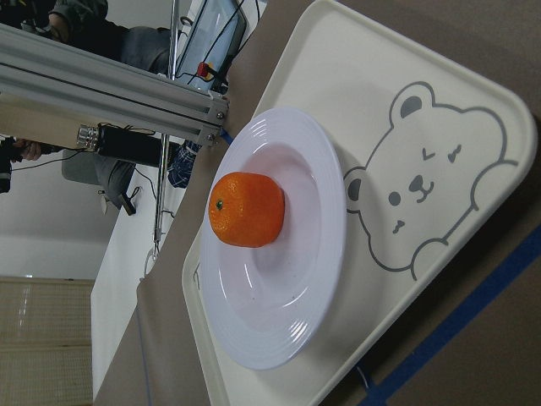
| true distance point (505, 379) to point (404, 172) | 0.130 meters |
| point (463, 378) depth value | 0.207 meters |
| lens-to-point (332, 348) distance | 0.286 meters |
